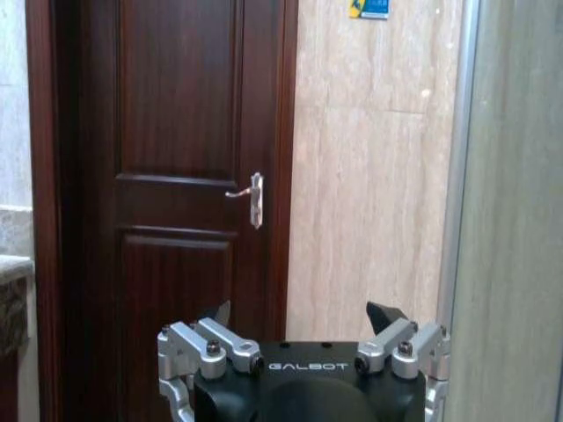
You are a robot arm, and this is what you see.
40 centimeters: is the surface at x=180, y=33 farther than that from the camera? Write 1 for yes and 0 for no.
1
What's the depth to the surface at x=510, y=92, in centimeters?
70.2 centimeters.
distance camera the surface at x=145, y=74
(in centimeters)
94.1 centimeters.
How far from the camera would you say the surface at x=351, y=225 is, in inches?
34.1 inches.
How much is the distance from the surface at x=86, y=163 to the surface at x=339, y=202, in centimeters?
84.7 centimeters.
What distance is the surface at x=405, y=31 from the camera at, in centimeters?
82.9 centimeters.
